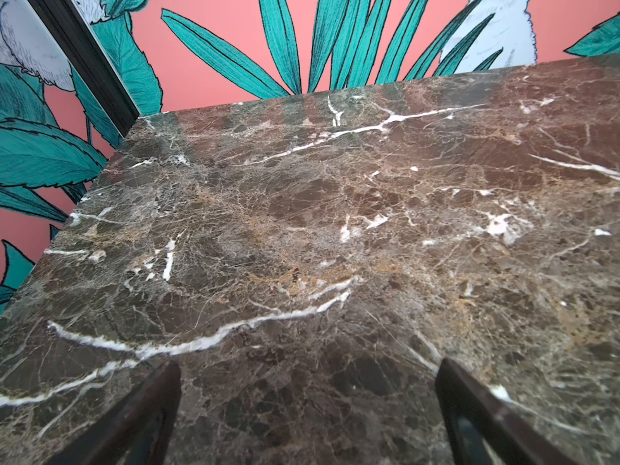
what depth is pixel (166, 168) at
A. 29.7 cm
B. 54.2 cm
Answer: A. 29.7 cm
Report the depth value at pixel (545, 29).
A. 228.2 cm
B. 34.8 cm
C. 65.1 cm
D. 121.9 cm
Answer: B. 34.8 cm
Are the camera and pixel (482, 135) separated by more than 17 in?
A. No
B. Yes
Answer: A. No
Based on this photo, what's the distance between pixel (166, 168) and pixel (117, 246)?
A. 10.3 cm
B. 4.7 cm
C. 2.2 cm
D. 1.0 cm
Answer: A. 10.3 cm
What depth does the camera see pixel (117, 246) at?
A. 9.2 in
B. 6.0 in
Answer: A. 9.2 in
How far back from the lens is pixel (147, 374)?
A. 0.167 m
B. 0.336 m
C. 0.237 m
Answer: A. 0.167 m
